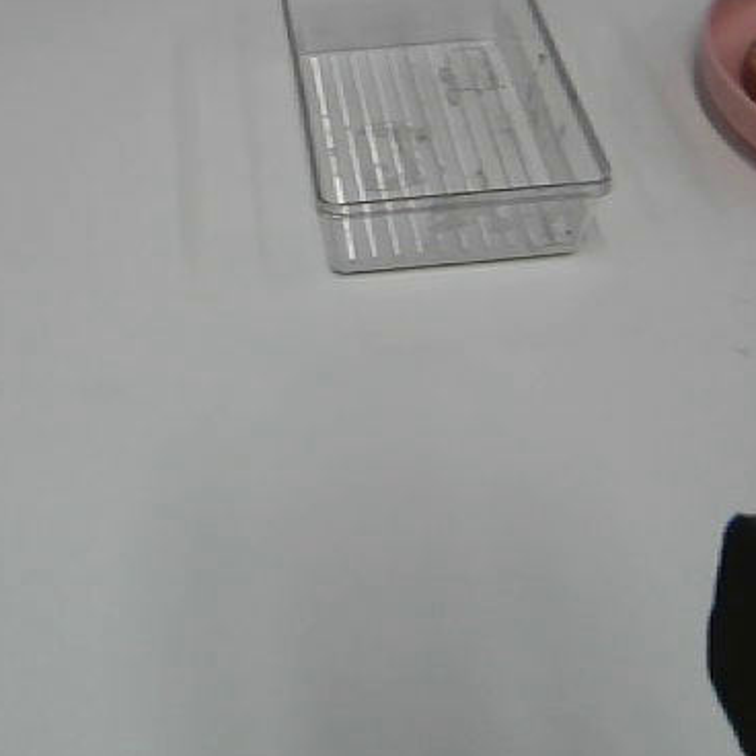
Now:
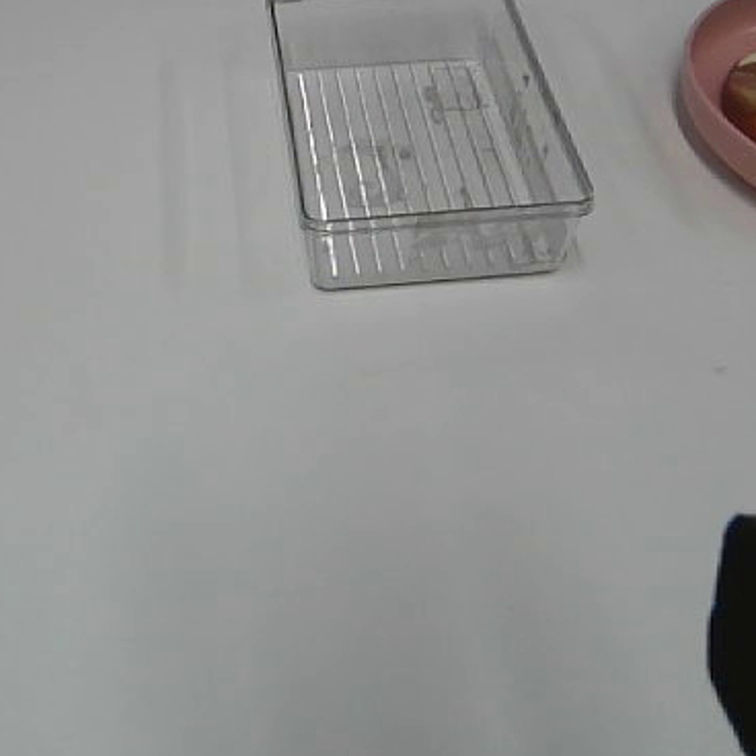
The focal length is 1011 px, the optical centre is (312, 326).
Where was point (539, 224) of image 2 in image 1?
[557, 205]
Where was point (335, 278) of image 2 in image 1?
[352, 261]
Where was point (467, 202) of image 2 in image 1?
[484, 183]
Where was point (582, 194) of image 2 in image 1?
[600, 173]
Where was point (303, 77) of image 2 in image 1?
[316, 60]
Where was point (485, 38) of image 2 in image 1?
[501, 17]
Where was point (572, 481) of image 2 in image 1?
[592, 465]
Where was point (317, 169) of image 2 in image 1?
[332, 153]
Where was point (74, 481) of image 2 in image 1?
[92, 470]
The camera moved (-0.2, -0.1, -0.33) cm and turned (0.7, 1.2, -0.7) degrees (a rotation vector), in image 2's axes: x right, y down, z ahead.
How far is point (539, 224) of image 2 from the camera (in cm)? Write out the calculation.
In image 1: (557, 205)
Lens distortion: small
With the camera's turn undone = (557, 205) rotated by (-0.7, -1.2, 0.7) degrees = (536, 221)
Disparity in x = 536 - 539 = -3 px, too small to triangulate
Depth ~ 46.3 cm
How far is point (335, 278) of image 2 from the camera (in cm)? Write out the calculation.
In image 1: (352, 261)
Lens distortion: small
With the camera's turn undone = (352, 261) rotated by (-0.7, -1.2, 0.7) degrees = (332, 274)
Disparity in y = 274 - 278 = -4 px, too small to triangulate
Depth ~ 48.2 cm
